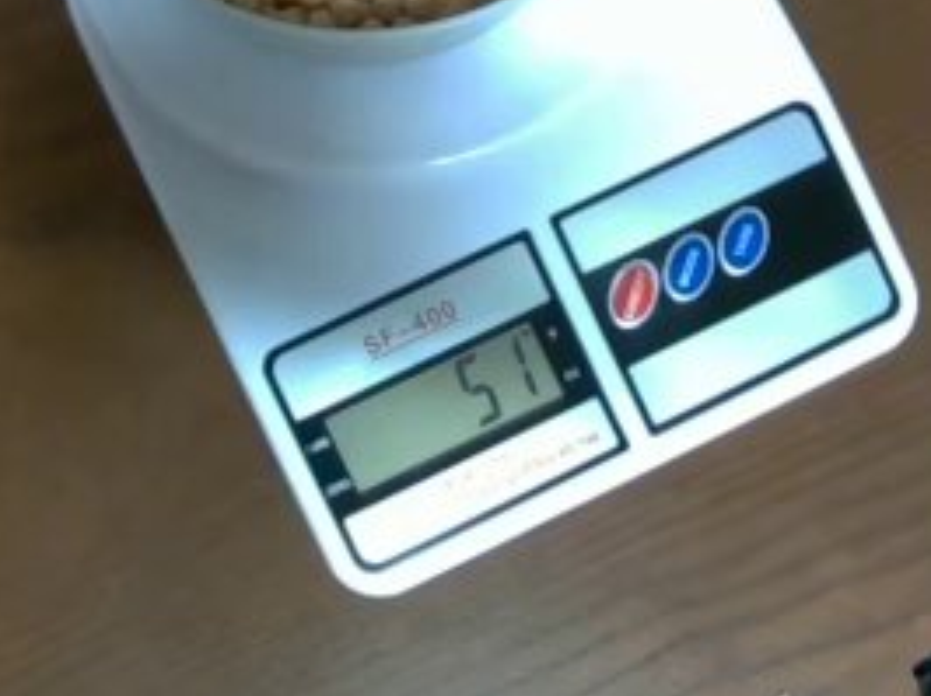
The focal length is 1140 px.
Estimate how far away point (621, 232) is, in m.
0.261
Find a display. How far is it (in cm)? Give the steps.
Location: (491, 382)
Edges: (344, 458), (545, 359)
Span in the image = √((545 - 344)² + (458 - 359)²) = 224 px
Real span ≈ 5.1 cm
Distance from the camera = focal length · real span / span in the image = 1140 · 5.1 / 224 = 26.0 cm
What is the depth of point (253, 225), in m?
0.257
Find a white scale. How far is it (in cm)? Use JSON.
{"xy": [540, 246], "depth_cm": 26.0}
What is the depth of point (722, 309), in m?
0.262
